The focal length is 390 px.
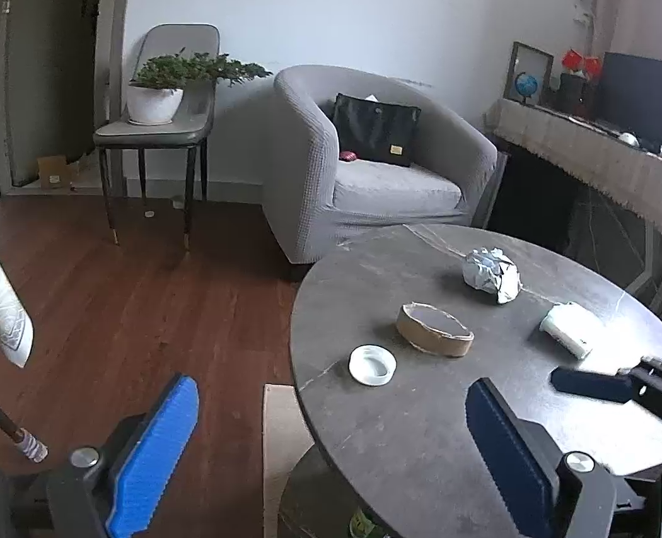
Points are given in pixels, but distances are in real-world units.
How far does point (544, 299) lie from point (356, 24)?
4.900 ft

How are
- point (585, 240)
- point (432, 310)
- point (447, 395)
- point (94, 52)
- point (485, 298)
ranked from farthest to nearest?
point (94, 52) > point (585, 240) > point (485, 298) > point (432, 310) > point (447, 395)

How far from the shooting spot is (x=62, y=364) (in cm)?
80.5

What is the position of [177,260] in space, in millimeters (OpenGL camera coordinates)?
(-545, 33, -1303)

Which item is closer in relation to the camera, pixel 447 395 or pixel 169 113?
pixel 447 395

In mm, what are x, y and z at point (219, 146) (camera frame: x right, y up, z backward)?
(-507, 556, -1650)

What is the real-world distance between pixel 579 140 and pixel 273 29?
127.5cm

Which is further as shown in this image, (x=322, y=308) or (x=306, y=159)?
(x=306, y=159)

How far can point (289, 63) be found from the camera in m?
1.481

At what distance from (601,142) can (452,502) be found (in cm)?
126.4

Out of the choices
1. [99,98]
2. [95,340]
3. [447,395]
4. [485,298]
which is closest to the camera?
[447,395]

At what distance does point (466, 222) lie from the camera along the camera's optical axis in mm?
1339

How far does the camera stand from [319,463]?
58.9 cm

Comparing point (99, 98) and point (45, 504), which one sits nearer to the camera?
point (45, 504)

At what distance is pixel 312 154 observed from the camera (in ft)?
3.222

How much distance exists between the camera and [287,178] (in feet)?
3.778

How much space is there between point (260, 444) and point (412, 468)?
63.5 centimetres

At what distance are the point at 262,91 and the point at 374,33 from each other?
55.1 centimetres

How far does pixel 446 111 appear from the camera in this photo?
133.7 centimetres

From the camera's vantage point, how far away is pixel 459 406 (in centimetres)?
24.4

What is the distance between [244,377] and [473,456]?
77.1 cm

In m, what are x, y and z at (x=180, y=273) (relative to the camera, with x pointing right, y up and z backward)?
(-0.504, -0.014, -1.233)

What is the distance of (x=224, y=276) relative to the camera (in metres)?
1.255
